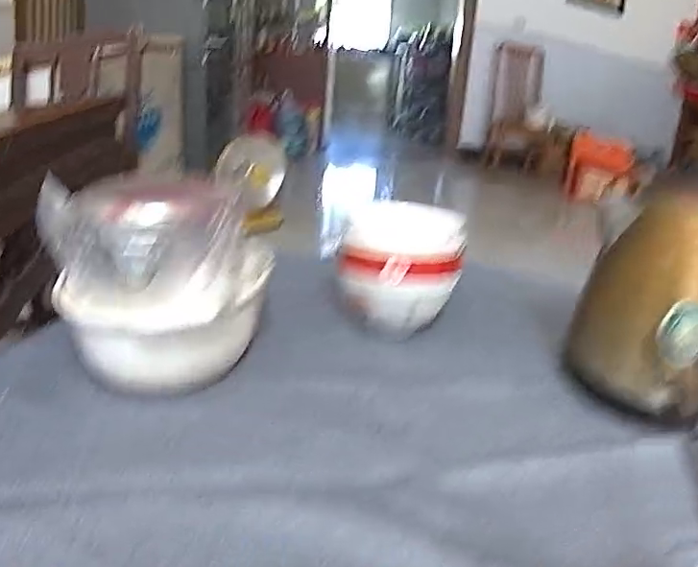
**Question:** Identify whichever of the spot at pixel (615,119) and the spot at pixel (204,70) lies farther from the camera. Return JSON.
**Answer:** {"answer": "spot at pixel (615,119)"}

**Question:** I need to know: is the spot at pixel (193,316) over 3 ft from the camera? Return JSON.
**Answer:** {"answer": false}

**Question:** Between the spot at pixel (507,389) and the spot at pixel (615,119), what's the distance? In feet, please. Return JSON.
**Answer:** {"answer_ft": 15.2}

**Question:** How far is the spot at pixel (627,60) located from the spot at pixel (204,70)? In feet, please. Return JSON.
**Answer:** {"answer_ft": 11.0}

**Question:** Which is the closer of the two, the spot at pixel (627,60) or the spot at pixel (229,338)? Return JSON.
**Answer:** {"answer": "spot at pixel (229,338)"}

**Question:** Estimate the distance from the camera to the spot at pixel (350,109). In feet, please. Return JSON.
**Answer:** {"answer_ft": 15.8}

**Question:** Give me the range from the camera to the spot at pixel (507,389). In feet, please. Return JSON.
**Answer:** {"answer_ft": 1.6}

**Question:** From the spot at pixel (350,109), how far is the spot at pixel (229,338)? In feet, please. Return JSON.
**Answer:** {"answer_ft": 15.1}

